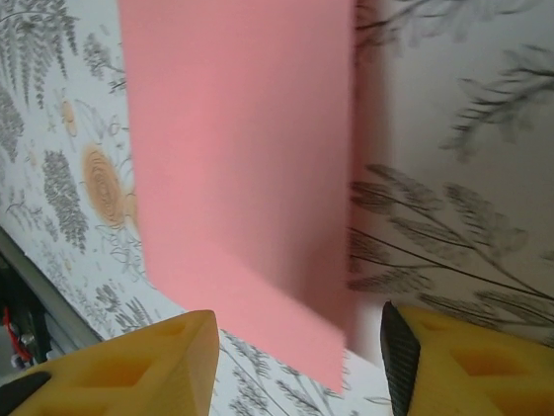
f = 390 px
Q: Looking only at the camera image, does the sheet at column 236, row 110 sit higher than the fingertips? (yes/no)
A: Yes.
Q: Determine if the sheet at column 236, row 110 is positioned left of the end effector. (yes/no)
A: Yes.
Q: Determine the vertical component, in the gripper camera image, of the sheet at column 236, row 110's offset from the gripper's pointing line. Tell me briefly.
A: Target offset 43 mm up.
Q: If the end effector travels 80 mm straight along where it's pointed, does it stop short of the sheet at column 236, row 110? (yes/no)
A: No.
